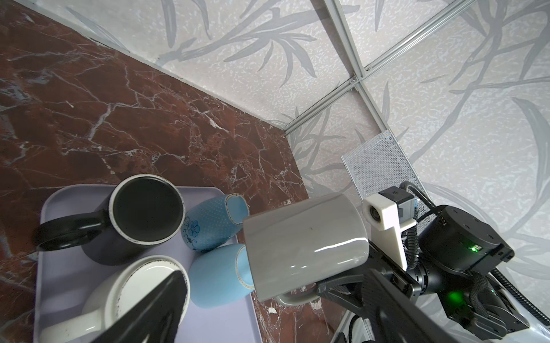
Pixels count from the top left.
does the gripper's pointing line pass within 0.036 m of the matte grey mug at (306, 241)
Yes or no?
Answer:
no
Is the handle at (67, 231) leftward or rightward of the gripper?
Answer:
left
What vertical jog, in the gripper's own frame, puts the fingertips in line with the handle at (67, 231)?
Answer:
down 0.036 m
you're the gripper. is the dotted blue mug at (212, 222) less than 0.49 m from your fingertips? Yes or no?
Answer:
yes
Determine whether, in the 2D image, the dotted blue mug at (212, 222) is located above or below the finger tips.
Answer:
above
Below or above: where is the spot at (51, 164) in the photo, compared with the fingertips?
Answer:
above
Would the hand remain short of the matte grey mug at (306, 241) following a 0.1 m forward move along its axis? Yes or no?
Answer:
no
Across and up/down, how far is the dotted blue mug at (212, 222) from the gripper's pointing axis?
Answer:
left 0.092 m; down 0.114 m
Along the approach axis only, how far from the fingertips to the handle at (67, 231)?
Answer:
~0.073 m
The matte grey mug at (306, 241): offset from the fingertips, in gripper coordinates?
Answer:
right 0.032 m; down 0.049 m; forward 0.073 m
